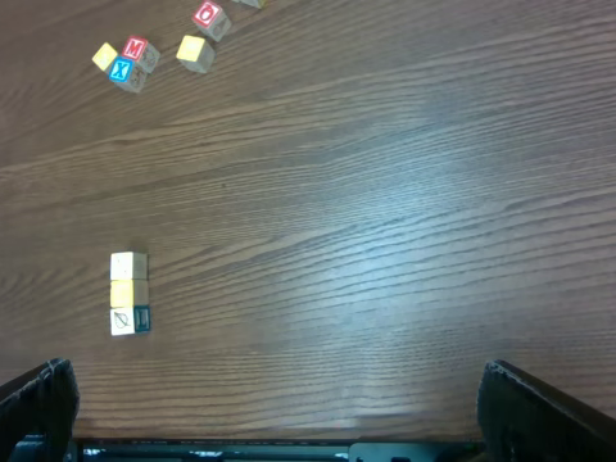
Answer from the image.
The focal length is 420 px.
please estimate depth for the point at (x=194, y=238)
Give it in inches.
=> ~18.7 in
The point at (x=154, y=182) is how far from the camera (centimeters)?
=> ~50.1 cm
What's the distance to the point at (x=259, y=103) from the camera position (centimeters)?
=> ~48.1 cm
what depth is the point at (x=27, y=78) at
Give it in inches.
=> ~23.0 in
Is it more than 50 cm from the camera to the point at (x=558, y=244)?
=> Nope
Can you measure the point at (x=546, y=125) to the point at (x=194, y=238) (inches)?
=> ~14.8 in
